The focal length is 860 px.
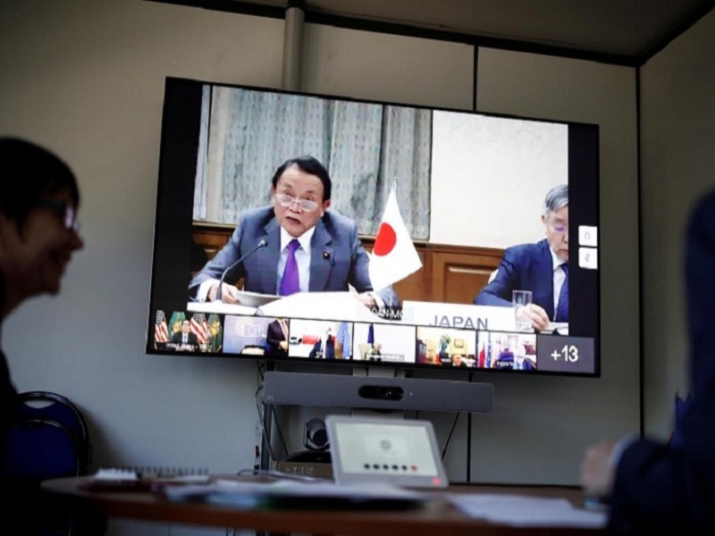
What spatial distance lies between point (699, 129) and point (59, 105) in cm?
275

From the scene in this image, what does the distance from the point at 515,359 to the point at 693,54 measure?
162 centimetres

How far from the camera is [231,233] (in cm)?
340

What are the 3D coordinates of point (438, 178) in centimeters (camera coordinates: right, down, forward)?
(34, -38, 362)

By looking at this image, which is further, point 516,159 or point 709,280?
point 516,159

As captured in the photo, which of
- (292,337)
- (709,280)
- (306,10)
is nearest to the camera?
(709,280)

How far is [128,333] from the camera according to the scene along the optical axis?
357 centimetres

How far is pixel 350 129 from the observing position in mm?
3572

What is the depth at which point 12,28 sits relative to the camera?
3.69 metres

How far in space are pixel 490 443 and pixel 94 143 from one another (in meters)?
2.14

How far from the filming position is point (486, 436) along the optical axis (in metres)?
3.76

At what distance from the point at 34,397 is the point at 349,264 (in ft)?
4.38

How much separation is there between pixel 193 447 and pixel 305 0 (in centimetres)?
201

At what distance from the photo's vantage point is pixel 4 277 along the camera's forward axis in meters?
1.16

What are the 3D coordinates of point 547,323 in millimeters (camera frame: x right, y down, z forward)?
(785, 231, 3563)

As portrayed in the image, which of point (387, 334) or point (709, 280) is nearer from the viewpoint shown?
point (709, 280)

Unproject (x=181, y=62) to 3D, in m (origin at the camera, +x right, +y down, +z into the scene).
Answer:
(-0.77, -0.90, 3.80)

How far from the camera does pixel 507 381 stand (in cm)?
381

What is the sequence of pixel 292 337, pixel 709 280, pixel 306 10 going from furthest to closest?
1. pixel 306 10
2. pixel 292 337
3. pixel 709 280

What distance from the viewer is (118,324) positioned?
3572mm

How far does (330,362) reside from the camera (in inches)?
132

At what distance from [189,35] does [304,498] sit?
308cm
